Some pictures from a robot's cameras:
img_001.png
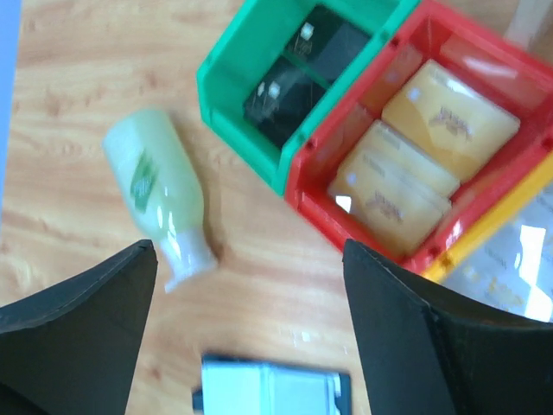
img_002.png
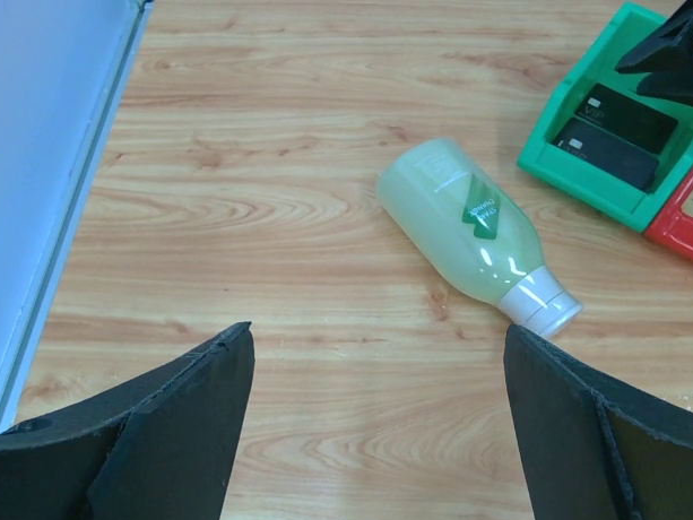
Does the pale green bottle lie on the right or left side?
Right.

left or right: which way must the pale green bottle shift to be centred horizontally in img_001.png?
Right.

